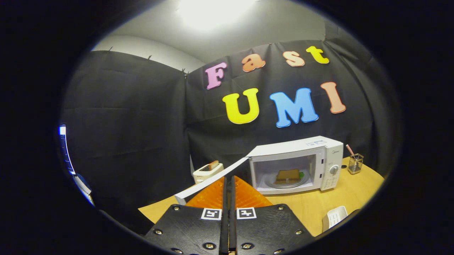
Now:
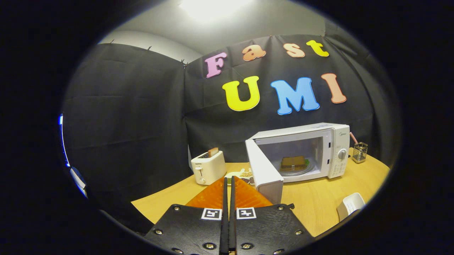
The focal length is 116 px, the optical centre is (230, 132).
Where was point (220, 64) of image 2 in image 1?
[220, 75]
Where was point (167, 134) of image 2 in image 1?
[170, 145]
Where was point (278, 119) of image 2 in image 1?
[277, 132]
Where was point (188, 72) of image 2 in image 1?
[189, 82]
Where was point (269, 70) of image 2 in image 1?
[268, 81]
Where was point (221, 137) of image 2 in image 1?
[221, 148]
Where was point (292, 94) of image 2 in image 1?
[291, 106]
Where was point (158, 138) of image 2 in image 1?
[161, 149]
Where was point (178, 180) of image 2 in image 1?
[181, 189]
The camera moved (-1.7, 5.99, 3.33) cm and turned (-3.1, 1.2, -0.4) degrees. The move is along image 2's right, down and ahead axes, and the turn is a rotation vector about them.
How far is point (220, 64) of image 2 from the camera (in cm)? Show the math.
Same point in image 1: (220, 75)
Lens distortion: too large to triangulate
Depth ≈ 95.5 cm
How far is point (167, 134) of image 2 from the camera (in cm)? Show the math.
Same point in image 1: (170, 145)
Lens distortion: too large to triangulate
Depth ≈ 90.6 cm
